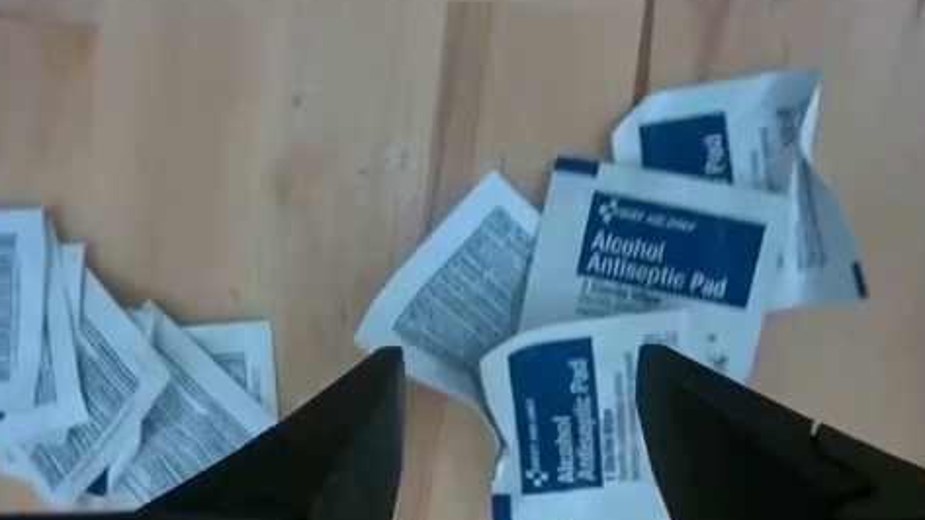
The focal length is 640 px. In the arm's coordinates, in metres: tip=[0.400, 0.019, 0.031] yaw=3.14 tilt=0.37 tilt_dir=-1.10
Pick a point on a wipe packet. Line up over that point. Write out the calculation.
Wipe packet: at (660, 239)
Where the gripper would land: (547, 357)
Gap right in the picture ≈ 0.024 m
Gap up in the picture ≈ 0.025 m
Picture right, in the arm's axes = (cos(yaw), sin(yaw)) = (cos(3.14), sin(3.14)) = (-1.000, 0.002)
Picture up, in the arm's axes = (-sin(yaw), cos(yaw)) = (-0.002, -1.000)
Move = gap right * picture right + gap up * picture up = 0.024 * (-1.000, 0.002) + 0.025 * (-0.002, -1.000) = (-0.024, -0.025) m
New position = tip + move = (0.400, 0.019) + (-0.024, -0.025) = (0.376, -0.006) m
Length of the move = sqrt((-0.024)^2 + (-0.025)^2) = 0.035 m
Lined up to begin with (within 0.02 m)? 0.035 >= 0.02, so no
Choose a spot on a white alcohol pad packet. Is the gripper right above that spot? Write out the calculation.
White alcohol pad packet: at (446, 307)
Where the gripper would land: (547, 357)
Gap right in the picture ≈ -0.022 m
Gap up in the picture ≈ 0.010 m
Picture right, in the arm's axes = (cos(yaw), sin(yaw)) = (cos(3.14), sin(3.14)) = (-1.000, 0.002)
Picture up, in the arm's axes = (-sin(yaw), cos(yaw)) = (-0.002, -1.000)
Move = gap right * picture right + gap up * picture up = -0.022 * (-1.000, 0.002) + 0.010 * (-0.002, -1.000) = (0.022, -0.010) m
New position = tip + move = (0.400, 0.019) + (0.022, -0.010) = (0.422, 0.009) m
Length of the move = sqrt(0.022^2 + (-0.010)^2) = 0.024 m
Lined up (within 0.02 m)? 0.024 >= 0.02, so no
